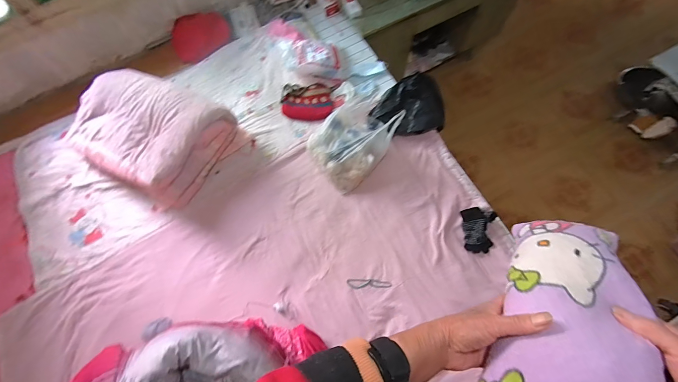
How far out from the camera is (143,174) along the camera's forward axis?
1.09m

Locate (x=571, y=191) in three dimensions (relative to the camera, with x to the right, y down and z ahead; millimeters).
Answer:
(1432, 5, 1877)

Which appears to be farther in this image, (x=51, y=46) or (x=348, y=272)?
(x=51, y=46)

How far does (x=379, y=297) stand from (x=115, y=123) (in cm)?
121.1

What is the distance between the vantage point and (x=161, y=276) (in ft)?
3.76

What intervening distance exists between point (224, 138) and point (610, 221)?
7.119 ft

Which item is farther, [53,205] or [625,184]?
[625,184]

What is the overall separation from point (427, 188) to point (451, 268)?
315mm

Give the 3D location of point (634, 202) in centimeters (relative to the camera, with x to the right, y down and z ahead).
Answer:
(168.7, 6.8, 173.9)

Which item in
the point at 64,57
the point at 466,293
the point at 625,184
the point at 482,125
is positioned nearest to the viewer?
the point at 466,293

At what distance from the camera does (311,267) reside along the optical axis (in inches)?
44.98

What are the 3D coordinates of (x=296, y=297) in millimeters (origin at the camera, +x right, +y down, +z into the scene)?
(-153, 387, 1111)

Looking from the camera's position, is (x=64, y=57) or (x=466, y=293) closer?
(x=466, y=293)

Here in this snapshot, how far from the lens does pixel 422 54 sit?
2.07m

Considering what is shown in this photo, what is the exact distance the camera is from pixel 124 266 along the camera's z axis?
117.4 cm

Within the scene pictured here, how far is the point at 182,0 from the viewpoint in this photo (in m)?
1.49

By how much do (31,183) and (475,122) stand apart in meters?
2.55

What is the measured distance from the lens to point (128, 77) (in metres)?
1.25

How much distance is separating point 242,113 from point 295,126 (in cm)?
26.3

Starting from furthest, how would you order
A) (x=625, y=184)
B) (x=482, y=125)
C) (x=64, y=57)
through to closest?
(x=482, y=125)
(x=625, y=184)
(x=64, y=57)

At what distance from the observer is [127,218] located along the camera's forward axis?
126.5 cm

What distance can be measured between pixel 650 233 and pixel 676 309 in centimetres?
41.5

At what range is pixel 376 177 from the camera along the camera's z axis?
4.031 ft
